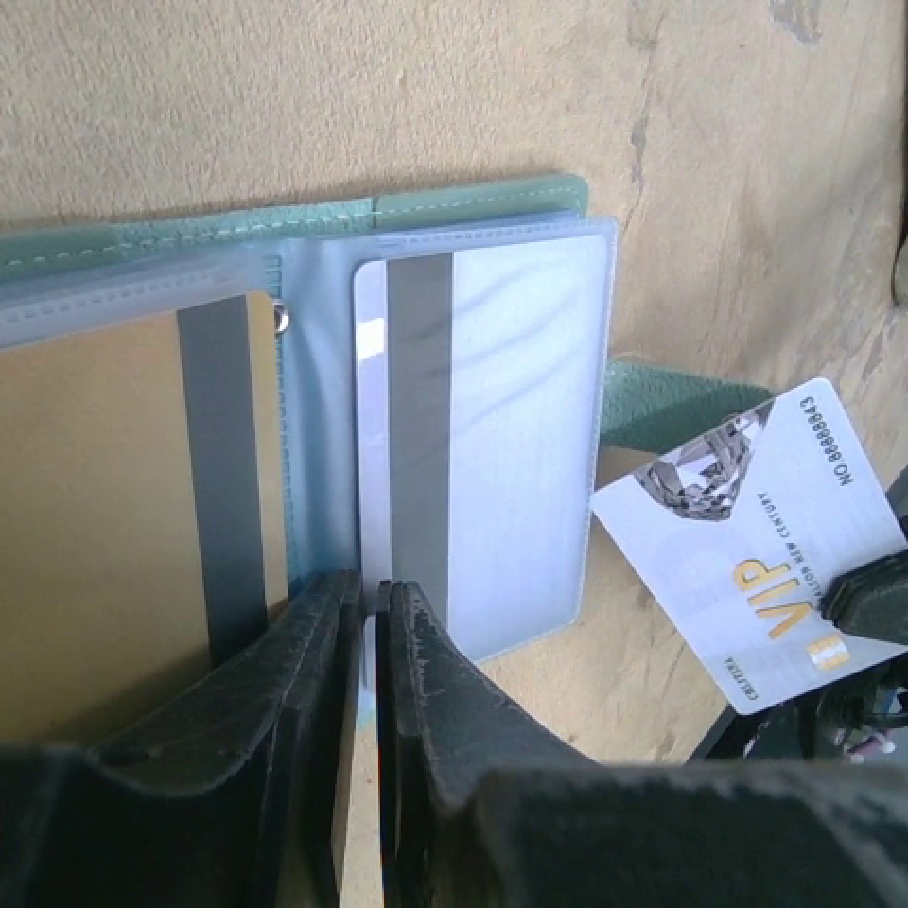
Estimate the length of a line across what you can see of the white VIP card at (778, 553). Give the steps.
Physical size ≈ 5.3 cm
Edges: (666, 610), (886, 500)
Apparent size = √((886 − 666)² + (610 − 500)²) = 246 px
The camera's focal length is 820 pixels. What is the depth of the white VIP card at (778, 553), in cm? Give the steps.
Depth = focal length × physical size / apparent size = 820 × 5.3 / 246 = 17.7 cm
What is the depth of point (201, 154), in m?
0.12
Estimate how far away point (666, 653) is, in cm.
27.3
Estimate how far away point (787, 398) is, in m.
0.16
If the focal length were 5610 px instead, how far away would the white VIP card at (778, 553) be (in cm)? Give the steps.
Depth = focal length × physical size / apparent size = 5610 × 5.3 / 246 = 120.9 cm
